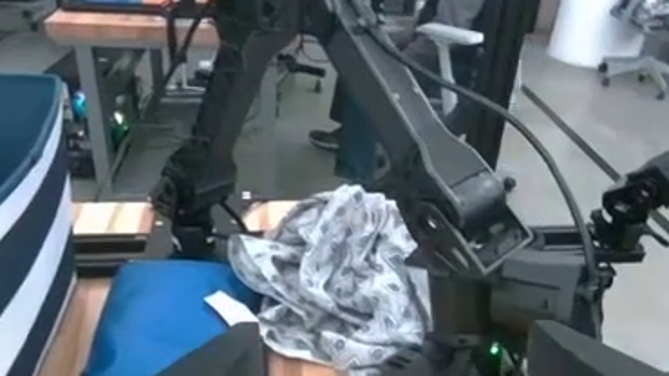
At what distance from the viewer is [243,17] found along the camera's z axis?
534mm

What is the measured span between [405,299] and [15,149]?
465 millimetres

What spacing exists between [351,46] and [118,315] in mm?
378

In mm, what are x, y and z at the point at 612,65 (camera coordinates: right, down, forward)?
(2344, -1023, 4980)

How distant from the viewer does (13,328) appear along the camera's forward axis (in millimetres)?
518

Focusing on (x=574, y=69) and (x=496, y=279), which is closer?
(x=496, y=279)

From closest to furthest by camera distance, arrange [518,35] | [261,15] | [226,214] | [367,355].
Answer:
[261,15] < [367,355] < [518,35] < [226,214]

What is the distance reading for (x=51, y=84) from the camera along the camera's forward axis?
64.4 cm

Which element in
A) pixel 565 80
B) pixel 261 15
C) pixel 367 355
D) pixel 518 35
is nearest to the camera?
pixel 261 15

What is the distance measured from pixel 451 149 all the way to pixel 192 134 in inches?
13.70

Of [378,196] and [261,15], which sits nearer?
[261,15]

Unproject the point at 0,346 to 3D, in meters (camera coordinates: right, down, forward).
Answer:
(-0.284, 0.135, 0.492)

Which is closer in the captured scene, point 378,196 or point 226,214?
point 378,196

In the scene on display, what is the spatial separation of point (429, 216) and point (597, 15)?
5.281m

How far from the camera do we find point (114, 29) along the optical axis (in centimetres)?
189.0

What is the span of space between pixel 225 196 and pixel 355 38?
0.360m

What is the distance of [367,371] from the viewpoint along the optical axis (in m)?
0.594

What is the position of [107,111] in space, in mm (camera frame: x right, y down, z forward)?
(-849, -283, 2250)

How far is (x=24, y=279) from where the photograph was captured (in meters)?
0.538

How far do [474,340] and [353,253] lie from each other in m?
0.241

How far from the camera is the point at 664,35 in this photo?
5269 millimetres

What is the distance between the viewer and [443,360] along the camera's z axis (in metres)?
0.478

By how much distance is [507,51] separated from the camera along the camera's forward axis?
68.4 cm
